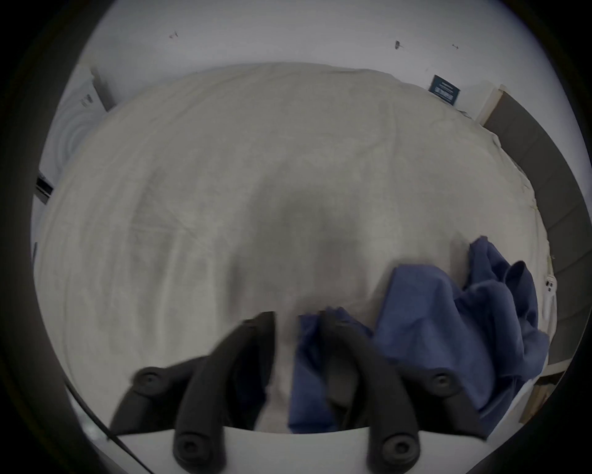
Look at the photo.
1. Give the depth of point (223, 310) relative to the camera. Answer in cm.
11.3 centimetres
2. Give the depth of point (221, 99) relative to the camera. Answer in cm.
24.8 centimetres
3. Give the depth of point (247, 346) relative to the camera. Answer in cm.
6.9 centimetres
